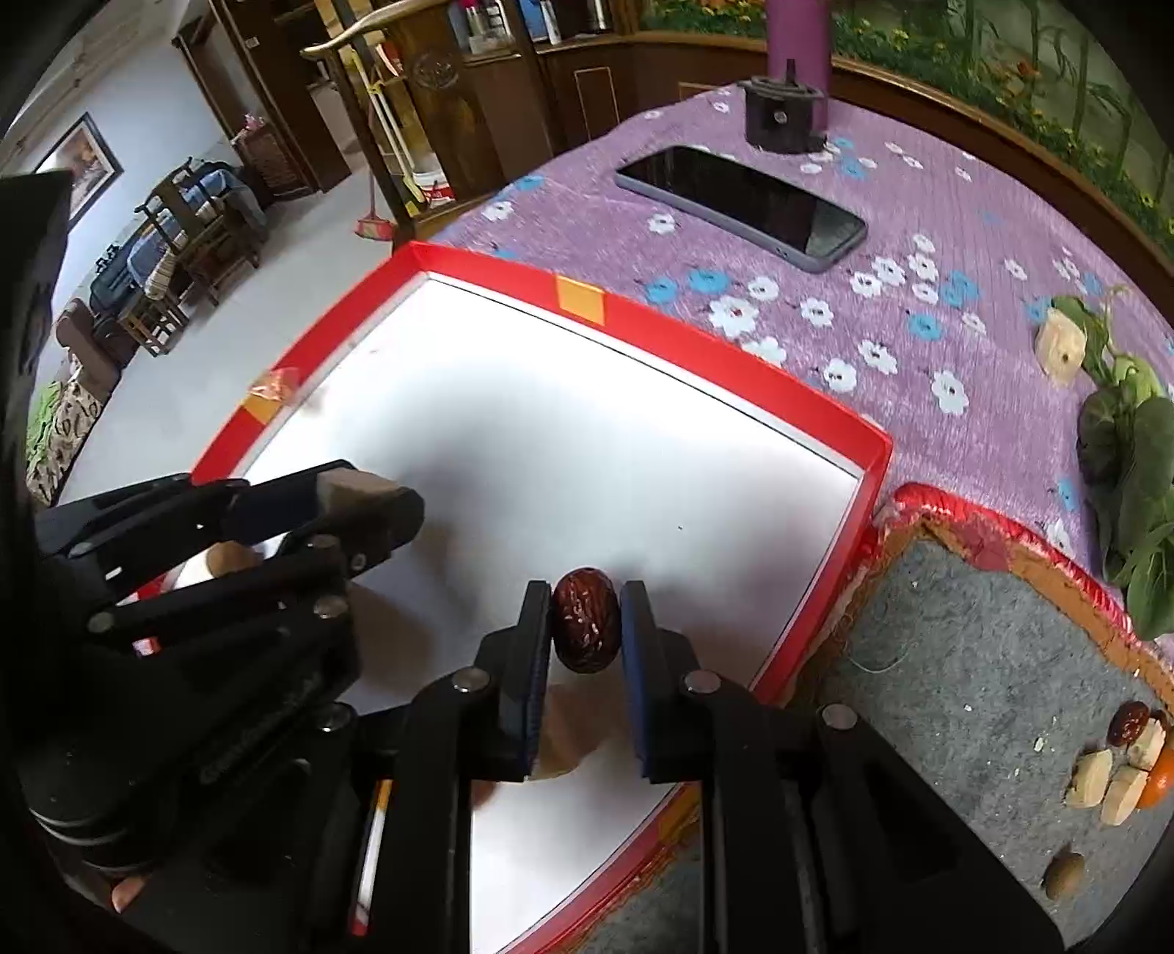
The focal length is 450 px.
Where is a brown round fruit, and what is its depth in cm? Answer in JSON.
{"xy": [585, 607], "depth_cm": 11.2}
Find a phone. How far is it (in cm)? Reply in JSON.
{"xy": [764, 210], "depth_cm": 21.7}
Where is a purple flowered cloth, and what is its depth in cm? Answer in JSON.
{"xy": [919, 329], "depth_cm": 17.2}
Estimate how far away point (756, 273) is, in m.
0.20
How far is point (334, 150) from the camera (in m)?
2.35
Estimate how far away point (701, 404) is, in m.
0.17
